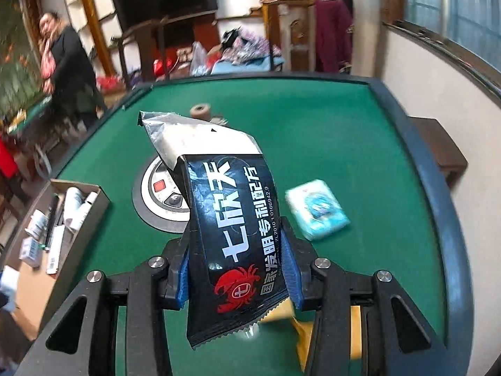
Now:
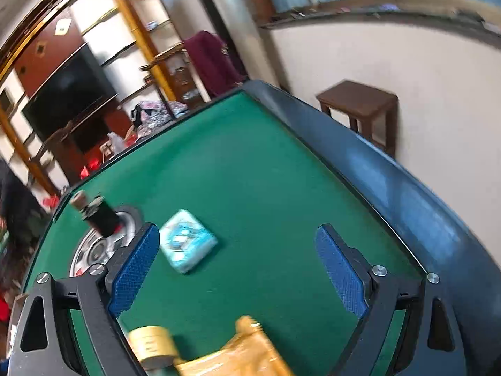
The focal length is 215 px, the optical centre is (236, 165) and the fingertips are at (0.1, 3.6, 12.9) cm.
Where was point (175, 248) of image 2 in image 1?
[313, 215]
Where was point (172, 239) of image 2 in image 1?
[310, 206]
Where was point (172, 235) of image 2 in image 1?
[310, 201]
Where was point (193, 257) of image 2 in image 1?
[327, 232]
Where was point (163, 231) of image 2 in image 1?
[298, 192]
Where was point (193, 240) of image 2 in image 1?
[331, 217]
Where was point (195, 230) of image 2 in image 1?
[335, 209]
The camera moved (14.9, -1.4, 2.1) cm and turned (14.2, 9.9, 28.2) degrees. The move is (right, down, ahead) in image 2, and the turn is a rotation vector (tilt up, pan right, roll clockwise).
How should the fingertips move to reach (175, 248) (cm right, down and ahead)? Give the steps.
Same point in image 1: (313, 215)
Lens distortion: too large to triangulate
Estimated depth: about 23.2 cm
Right of the camera: about -7.2 cm
Down from the camera: about 9.7 cm
From the fingertips = (right, down, depth) - fingertips = (-7.2, 9.7, 23.2) - (0.1, 3.6, 12.9) = (-7.3, 6.1, 10.3) cm
Between the fingers? no
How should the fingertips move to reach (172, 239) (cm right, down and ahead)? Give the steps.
Same point in image 1: (310, 206)
Lens distortion: too large to triangulate
Estimated depth: about 24.4 cm
Right of the camera: about -7.9 cm
Down from the camera: about 9.1 cm
From the fingertips = (right, down, depth) - fingertips = (-7.9, 9.1, 24.4) - (0.1, 3.6, 12.9) = (-8.0, 5.5, 11.5) cm
Between the fingers? no
